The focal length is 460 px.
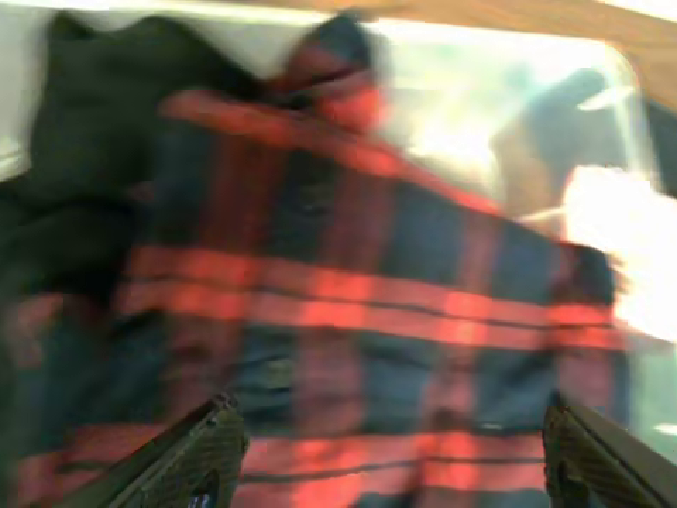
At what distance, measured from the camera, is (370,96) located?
0.656 feet

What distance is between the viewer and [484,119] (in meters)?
0.352

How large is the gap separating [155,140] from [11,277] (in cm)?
6.8

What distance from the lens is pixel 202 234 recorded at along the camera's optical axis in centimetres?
18.5

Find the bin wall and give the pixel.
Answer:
(669,381)

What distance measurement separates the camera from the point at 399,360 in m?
0.212

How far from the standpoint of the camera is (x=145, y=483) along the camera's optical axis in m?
0.064

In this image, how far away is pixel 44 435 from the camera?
15.9 cm

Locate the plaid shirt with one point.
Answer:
[350, 282]

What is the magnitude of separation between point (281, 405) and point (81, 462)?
69 mm

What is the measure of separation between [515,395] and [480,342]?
33 mm

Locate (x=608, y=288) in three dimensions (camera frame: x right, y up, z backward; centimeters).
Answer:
(16.0, -2.0, -25.6)

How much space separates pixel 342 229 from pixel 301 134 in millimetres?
43

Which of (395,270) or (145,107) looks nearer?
(145,107)

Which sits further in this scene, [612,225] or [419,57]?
[612,225]

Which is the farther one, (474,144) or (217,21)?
(474,144)

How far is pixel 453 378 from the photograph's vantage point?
0.221m

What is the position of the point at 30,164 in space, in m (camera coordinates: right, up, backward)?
(-0.114, 0.033, -0.181)

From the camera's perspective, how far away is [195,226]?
18.4cm
